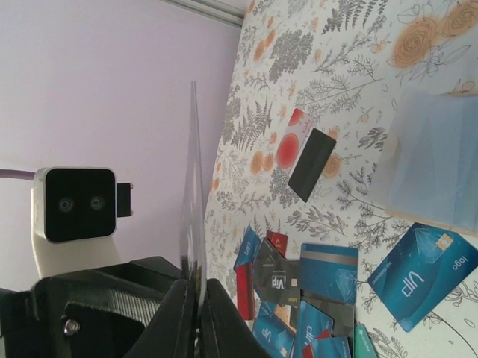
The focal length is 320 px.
Prompt: What horizontal direction, left or right, takes the blue card at x=432, y=259 to the black card at x=320, y=145 in this picture?
Response: left

Prompt: If the blue card at x=432, y=259 stays put, does the black card at x=320, y=145 need a nudge closer to the camera or farther from the camera to meet it?
Response: closer

Prompt: quick one: in the image, would the blue card at x=432, y=259 go down or up to get to the black card at x=320, y=145?
Response: up

